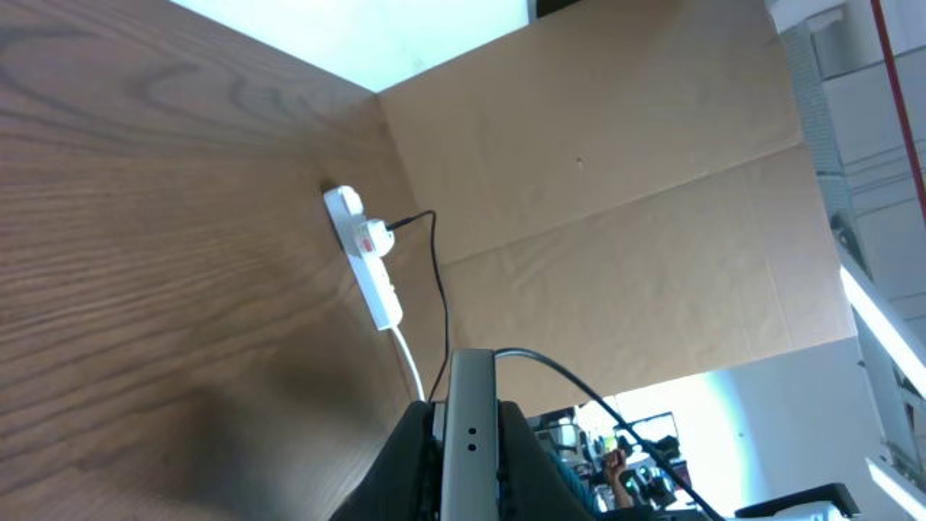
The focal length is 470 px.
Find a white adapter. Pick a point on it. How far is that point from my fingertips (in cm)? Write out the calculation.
Where the fingertips would meet: pixel (462, 427), depth: about 9.5 cm
White adapter: pixel (368, 240), depth: about 61.6 cm
Ahead = object depth - fingertip depth = 61.6 - 9.5 = 52.1 cm
Right of the fingertips: about -12.9 cm
Down from the fingertips: about -6.0 cm
Distance = sqrt(ahead^2 + right^2 + down^2) = sqrt(52.1^2 + (-12.9)^2 + (-6.0)^2) = 54.0 cm
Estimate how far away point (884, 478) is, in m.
2.77
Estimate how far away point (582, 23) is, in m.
0.91
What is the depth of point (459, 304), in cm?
106.2
